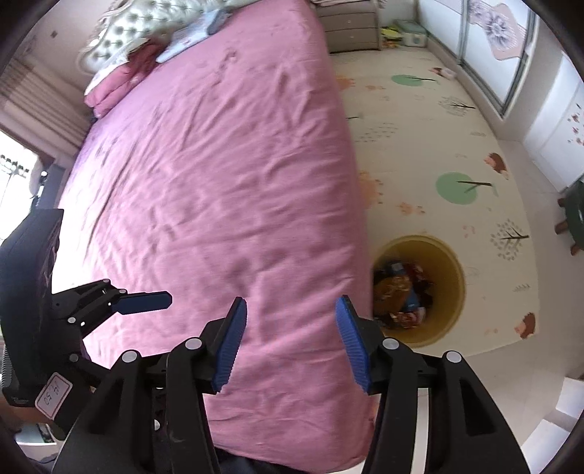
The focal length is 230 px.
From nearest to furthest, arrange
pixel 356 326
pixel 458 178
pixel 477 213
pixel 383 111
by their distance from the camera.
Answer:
1. pixel 356 326
2. pixel 477 213
3. pixel 458 178
4. pixel 383 111

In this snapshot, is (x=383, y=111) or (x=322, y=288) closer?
(x=322, y=288)

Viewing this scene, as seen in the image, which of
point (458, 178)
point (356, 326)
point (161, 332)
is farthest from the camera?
point (458, 178)

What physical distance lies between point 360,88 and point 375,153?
483mm

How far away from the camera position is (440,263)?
0.514 meters

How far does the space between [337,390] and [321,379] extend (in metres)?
0.027

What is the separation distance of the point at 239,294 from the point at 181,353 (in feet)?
0.832

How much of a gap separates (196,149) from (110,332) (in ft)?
1.671

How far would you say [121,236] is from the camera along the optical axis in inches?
18.57

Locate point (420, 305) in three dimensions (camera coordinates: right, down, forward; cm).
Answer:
(41.7, 19.5, 61.7)

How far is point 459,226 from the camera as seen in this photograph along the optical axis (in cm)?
68.1

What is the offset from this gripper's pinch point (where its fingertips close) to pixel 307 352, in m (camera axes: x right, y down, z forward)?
(0.020, 0.102, 0.136)

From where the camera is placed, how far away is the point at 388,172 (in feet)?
2.690

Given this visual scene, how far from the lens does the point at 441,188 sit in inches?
28.96

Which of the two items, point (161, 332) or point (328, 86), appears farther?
point (328, 86)

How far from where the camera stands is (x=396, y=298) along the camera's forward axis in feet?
2.049

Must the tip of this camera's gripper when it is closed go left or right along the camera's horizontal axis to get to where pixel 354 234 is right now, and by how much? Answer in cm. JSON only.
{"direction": "right", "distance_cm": 9.2}

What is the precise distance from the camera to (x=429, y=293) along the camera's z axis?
0.628 meters

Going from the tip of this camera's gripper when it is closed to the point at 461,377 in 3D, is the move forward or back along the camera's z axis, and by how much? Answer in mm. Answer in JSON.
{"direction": "back", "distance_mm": 76}

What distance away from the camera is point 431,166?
76.6cm

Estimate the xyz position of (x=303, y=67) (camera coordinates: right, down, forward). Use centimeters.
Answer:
(3.2, -44.0, 42.5)

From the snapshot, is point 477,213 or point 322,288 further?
point 477,213

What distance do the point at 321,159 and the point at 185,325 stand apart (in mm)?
358

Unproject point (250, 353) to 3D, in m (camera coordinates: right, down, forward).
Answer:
(-0.057, 0.153, 0.286)

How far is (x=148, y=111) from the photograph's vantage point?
0.656 metres

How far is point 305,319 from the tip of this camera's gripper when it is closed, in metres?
0.166

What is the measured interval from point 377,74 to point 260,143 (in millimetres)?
1165
